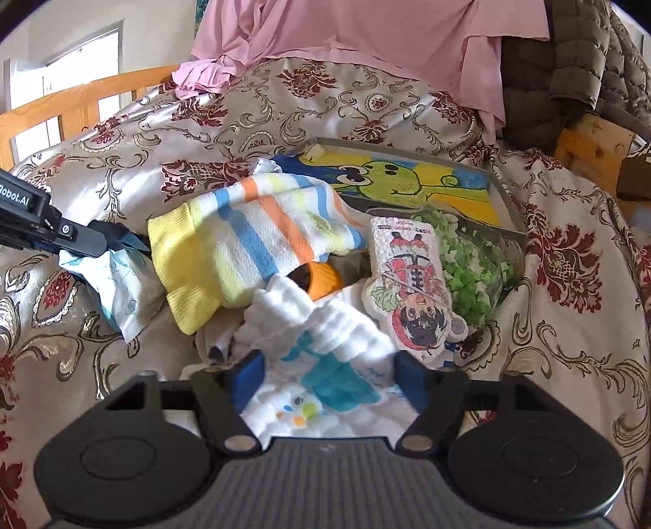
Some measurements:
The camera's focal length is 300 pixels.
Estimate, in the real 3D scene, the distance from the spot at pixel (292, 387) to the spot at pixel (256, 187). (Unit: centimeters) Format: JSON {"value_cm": 15.2}
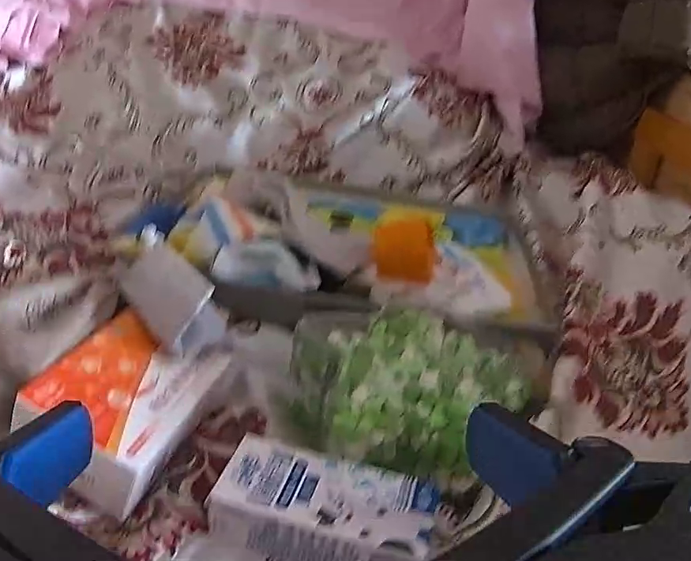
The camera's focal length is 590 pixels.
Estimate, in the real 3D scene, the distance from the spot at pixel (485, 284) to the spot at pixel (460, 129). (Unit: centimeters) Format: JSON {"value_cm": 35.6}
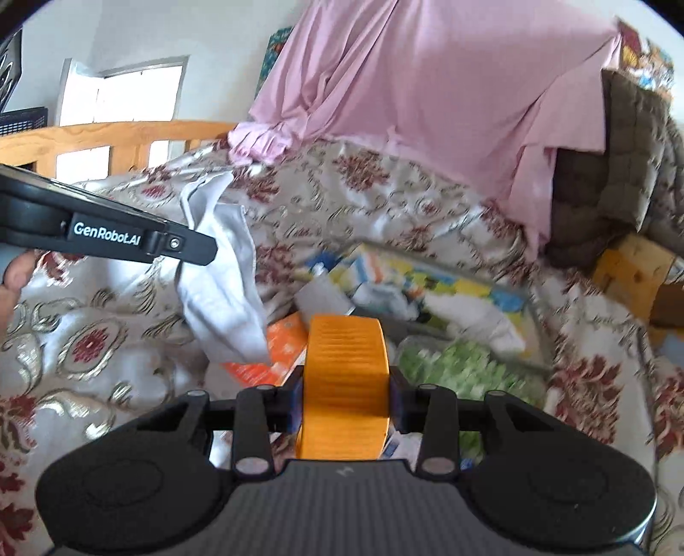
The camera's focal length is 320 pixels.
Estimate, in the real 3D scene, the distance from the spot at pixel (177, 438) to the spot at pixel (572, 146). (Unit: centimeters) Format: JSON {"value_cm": 95.3}
